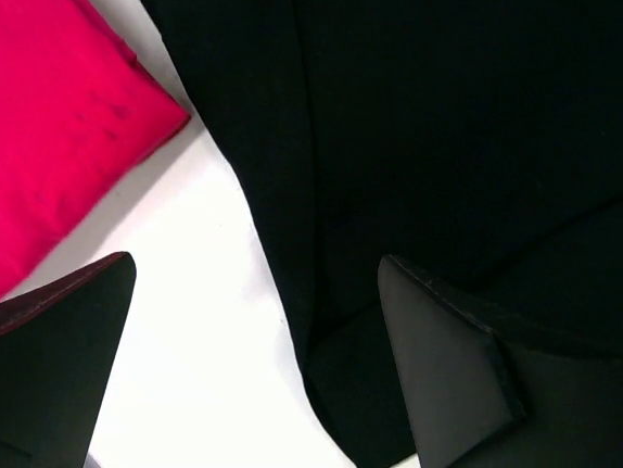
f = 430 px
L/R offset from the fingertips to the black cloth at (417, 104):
9 centimetres to the right.
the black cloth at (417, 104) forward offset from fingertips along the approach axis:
13 centimetres.
